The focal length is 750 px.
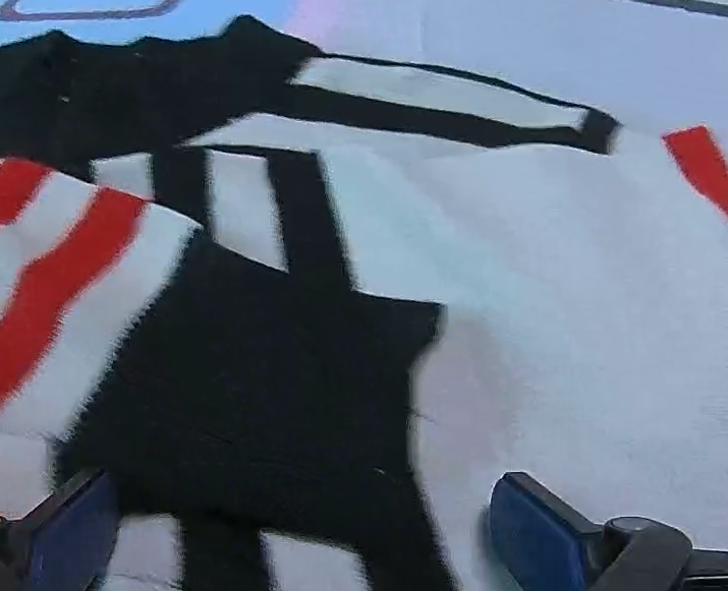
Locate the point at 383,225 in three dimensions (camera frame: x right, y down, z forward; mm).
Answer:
(6, -21, 224)

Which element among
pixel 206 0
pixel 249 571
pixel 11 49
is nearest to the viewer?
pixel 249 571

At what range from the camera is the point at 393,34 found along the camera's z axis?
33.7cm

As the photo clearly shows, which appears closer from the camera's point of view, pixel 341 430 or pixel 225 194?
pixel 341 430

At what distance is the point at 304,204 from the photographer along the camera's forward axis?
0.226 m

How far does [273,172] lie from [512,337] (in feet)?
0.310

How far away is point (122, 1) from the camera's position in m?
0.363

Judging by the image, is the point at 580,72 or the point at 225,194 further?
the point at 580,72

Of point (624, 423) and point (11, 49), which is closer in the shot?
point (624, 423)

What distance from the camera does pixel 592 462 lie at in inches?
6.47

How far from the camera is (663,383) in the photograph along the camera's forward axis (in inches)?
7.09

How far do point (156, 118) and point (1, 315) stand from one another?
11.5 centimetres

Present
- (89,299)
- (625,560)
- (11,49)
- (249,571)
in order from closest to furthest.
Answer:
1. (625,560)
2. (249,571)
3. (89,299)
4. (11,49)

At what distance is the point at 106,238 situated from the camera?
0.203 meters

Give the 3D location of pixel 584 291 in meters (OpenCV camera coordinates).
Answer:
(0.061, -0.001, 0.203)

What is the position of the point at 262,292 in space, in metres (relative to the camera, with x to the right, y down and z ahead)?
(-0.026, -0.001, 0.195)

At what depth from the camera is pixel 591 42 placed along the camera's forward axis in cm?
34.7

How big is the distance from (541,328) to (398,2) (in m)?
0.234

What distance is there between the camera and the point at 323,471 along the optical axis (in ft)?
0.521

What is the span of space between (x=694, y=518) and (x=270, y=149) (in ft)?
0.577

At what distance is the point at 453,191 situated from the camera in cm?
23.9

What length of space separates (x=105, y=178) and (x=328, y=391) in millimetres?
108
